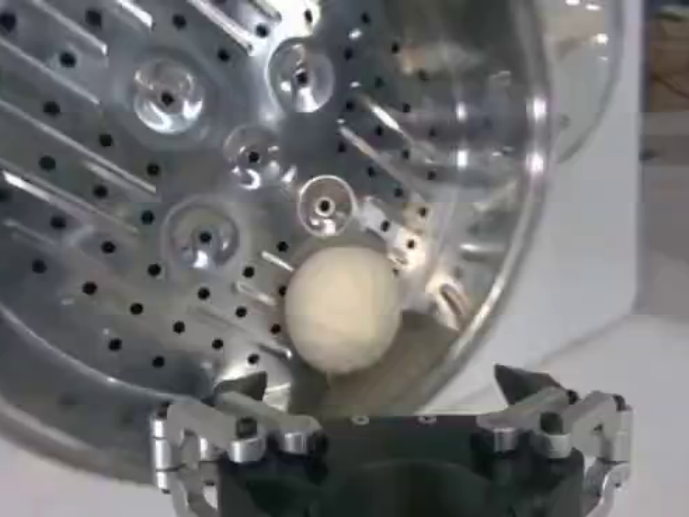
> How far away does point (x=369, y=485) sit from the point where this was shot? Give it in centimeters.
Somewhere near 10.4 cm.
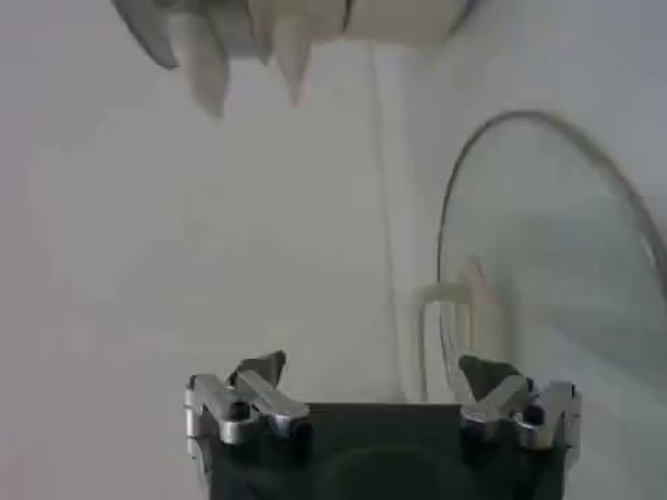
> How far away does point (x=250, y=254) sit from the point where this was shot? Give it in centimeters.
Somewhere near 66.6 cm.
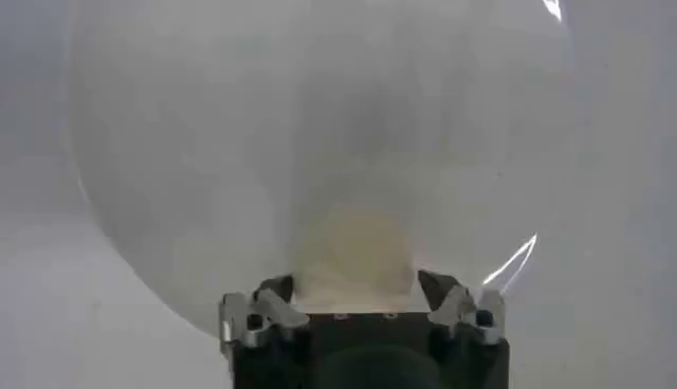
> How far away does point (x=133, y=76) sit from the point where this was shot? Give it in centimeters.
Somewhere near 19.2 cm.
